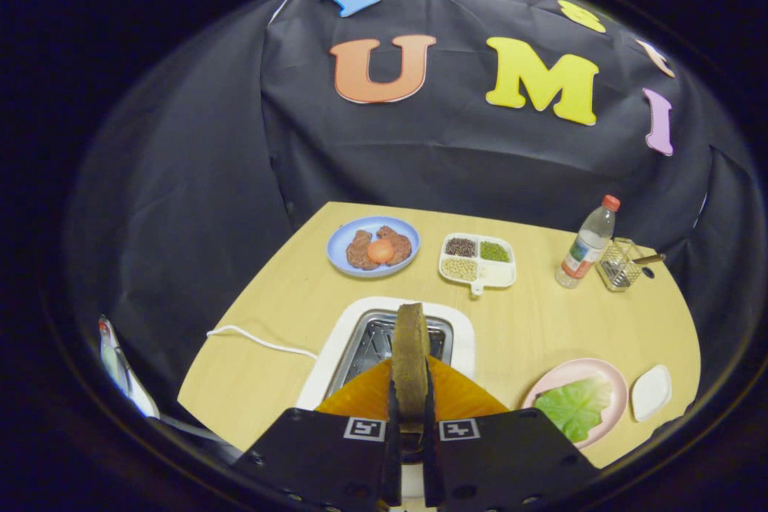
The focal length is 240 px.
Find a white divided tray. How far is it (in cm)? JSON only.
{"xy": [495, 276], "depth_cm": 45.1}
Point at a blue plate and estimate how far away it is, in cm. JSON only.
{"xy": [339, 240], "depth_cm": 52.1}
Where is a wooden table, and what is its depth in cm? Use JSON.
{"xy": [275, 307], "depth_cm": 37.5}
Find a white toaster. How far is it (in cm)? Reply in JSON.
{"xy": [458, 329], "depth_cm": 18.5}
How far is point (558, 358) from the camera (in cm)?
30.7
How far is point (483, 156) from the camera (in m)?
0.647
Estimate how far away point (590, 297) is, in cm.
41.9
